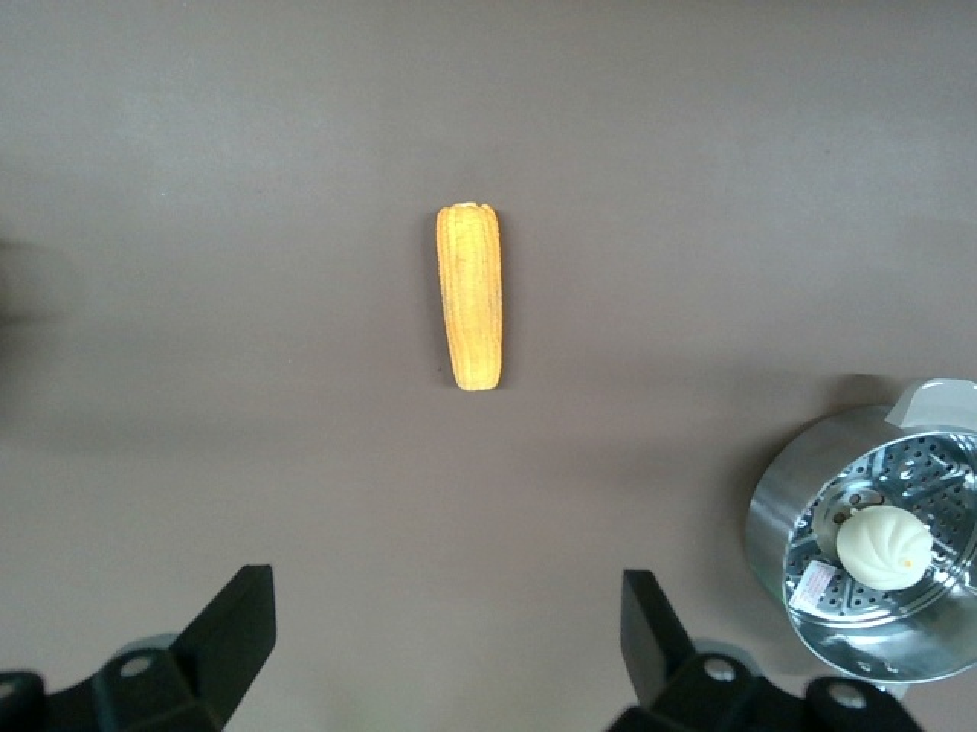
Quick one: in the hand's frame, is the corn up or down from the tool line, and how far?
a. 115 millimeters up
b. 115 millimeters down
a
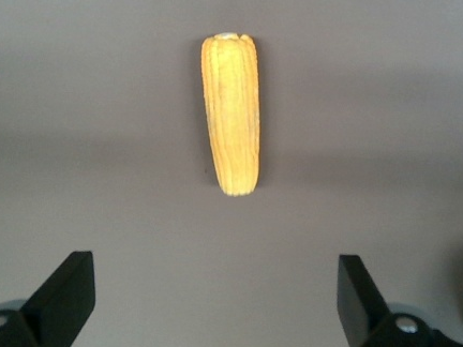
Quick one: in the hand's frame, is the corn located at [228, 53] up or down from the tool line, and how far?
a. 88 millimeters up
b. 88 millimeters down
a
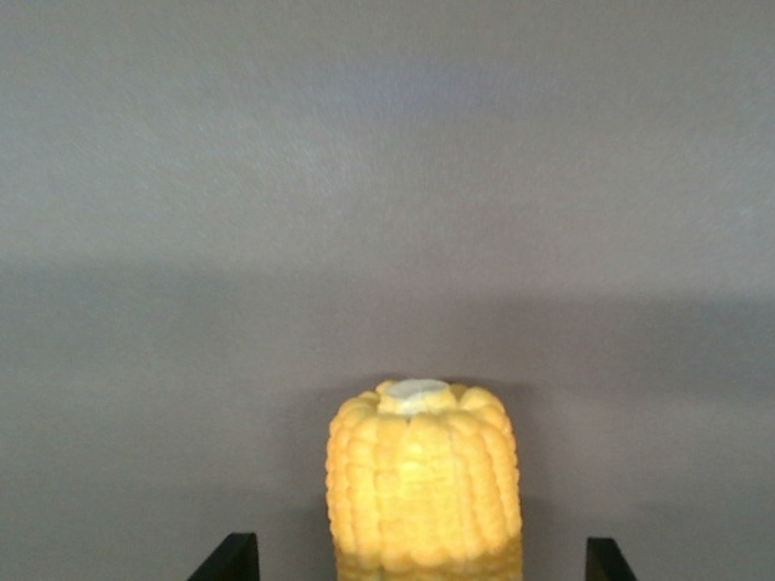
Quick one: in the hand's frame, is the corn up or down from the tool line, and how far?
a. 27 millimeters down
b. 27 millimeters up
b
